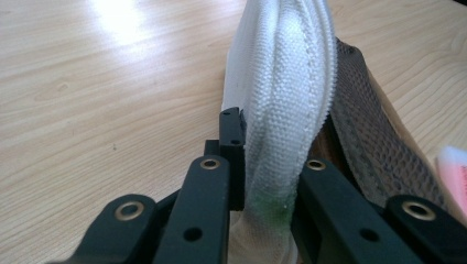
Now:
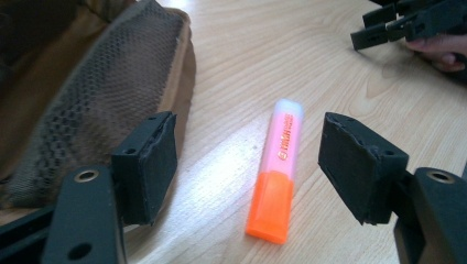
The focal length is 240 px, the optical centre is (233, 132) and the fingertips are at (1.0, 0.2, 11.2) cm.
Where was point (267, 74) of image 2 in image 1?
[413, 112]
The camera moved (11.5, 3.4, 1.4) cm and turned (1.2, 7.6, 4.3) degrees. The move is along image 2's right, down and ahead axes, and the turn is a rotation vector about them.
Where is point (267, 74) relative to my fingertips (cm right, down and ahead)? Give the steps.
Same point in image 1: (413, 112)
Lens distortion: small
Corrected for the turn = (413, 112) rotated by (-1.2, -7.6, -4.3) degrees = (366, 107)
Shift in x = 366 − 267 = 99 px
Pixels from centre = 366 − 233 = 133 px
Depth = (focal length × move right − pixels from centre × move ahead) / shift = (240 × 11.5 − 133 × 1.4) / 99 = (2760 − 186.2) / 99 = 2573.8 / 99 = 26.0 cm
Right of the camera = (x − centre x) × depth / focal length = (267 − 233) × 26.0 / 240 = 3.7 cm
Down from the camera = (y − centre y) × depth / focal length = (74 − 132) × 26.0 / 240 = -6.3 cm
Offset = (right, down, depth) − fingertips = (3.7, -6.3, 26.0) − (1.0, 0.2, 11.2) = (2.7, -6.5, 14.8) cm
Between the fingers? no
